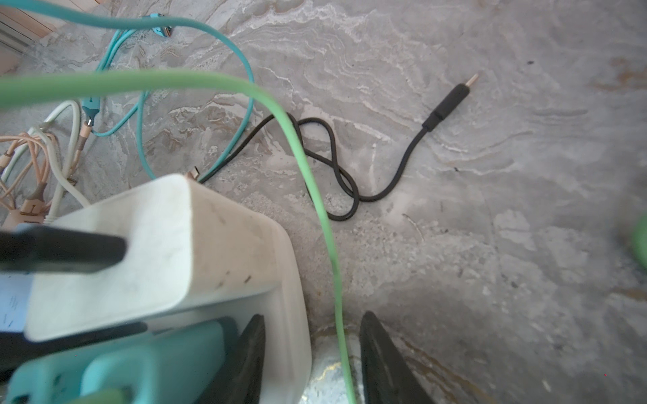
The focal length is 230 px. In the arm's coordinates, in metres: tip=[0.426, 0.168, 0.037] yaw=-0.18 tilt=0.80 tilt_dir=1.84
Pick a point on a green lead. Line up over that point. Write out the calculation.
Green lead: pixel (329, 244)
Going straight down, the gripper lands at: (327, 311)
Error right in the image ≈ 0.002 m
Error up in the image ≈ 0.033 m
Image right, in the arm's axes = (cos(yaw), sin(yaw)) = (cos(-0.18), sin(-0.18)) = (0.984, -0.179)
Image up, in the arm's axes = (-sin(yaw), cos(yaw)) = (0.179, 0.984)
Move = error right * image right + error up * image up = 0.002 * (0.984, -0.179) + 0.033 * (0.179, 0.984) = (0.008, 0.032) m
Goal = tip + move = (0.426, 0.168) + (0.008, 0.032) = (0.434, 0.200) m
Length of the move = sqrt(0.008^2 + 0.032^2) = 0.033 m
Already lined up (within 0.02 m)? 0.033 >= 0.02, so no
